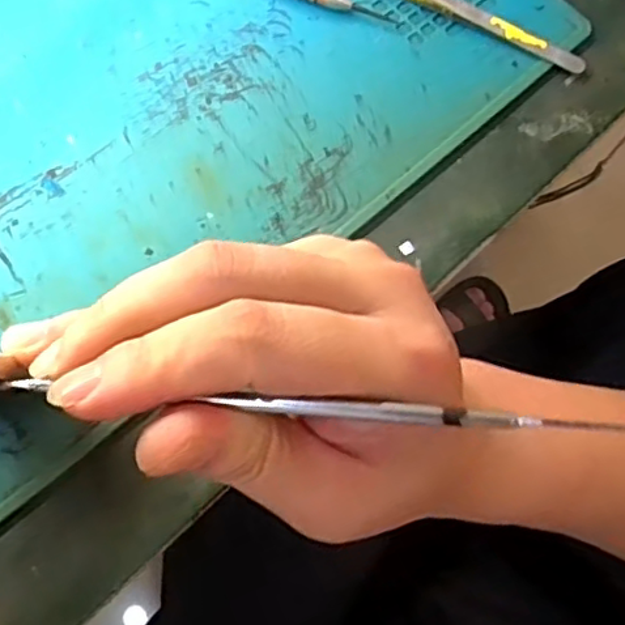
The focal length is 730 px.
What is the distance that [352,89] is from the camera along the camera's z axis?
32.7cm

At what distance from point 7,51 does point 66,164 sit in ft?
0.219

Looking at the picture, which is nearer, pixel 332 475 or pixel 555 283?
pixel 332 475

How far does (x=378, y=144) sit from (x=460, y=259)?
61mm

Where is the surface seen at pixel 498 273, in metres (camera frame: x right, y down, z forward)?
(0.264, -0.060, 1.091)

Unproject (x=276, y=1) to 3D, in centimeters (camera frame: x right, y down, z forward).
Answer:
(-1.7, -14.8, 33.3)

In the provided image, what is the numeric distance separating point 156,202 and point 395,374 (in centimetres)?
17.3

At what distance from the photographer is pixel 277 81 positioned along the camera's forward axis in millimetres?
326

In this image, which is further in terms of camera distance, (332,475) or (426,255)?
(426,255)

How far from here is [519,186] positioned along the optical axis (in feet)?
1.075

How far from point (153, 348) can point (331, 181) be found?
0.173 meters

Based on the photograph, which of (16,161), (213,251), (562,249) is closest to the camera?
(213,251)

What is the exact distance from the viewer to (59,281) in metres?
0.301

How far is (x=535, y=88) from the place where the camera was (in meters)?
0.334

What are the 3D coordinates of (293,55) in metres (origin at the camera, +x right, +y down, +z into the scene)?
(-0.008, -0.120, 0.328)

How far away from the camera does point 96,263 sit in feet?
0.998

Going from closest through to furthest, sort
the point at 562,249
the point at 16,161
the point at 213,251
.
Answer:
the point at 213,251 → the point at 16,161 → the point at 562,249

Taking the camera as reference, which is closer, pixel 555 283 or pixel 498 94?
pixel 498 94

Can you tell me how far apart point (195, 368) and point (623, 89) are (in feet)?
0.860

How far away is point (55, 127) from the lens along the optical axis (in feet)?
1.025

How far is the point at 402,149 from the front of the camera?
32.3 cm

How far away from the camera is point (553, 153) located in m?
0.330
